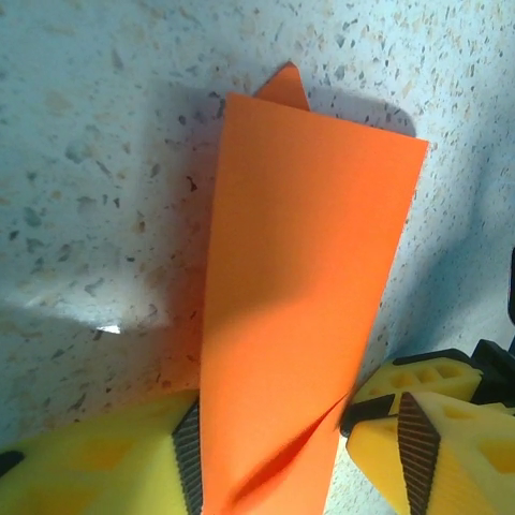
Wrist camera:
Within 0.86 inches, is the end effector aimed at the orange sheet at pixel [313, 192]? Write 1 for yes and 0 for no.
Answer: 0
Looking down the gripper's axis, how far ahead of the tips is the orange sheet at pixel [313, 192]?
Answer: 0.028 metres
